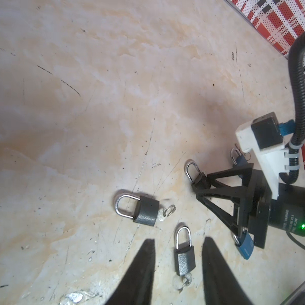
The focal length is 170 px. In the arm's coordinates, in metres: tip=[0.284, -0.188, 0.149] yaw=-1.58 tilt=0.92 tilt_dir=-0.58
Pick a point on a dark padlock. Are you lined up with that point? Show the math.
Dark padlock: pixel (185, 260)
Going straight down, the gripper lands at: (107, 224)
Error right in the image ≈ 0.111 m
Error up in the image ≈ -0.052 m
Image right, in the arm's axes = (cos(yaw), sin(yaw)) = (cos(-1.58), sin(-1.58)) = (-0.009, -1.000)
Image up, in the arm's axes = (-sin(yaw), cos(yaw)) = (1.000, -0.009)
Move = error right × image right + error up × image up = 0.111 × (-0.009, -1.000) + (-0.052) × (1.000, -0.009) = (-0.053, -0.111) m
Target = tip + move = (0.284, -0.188) + (-0.053, -0.111) = (0.231, -0.299) m
Length of the move = √((-0.053)² + (-0.111)²) = 0.123 m
Lined up (within 0.02 m)? 0.123 ≥ 0.02, so no
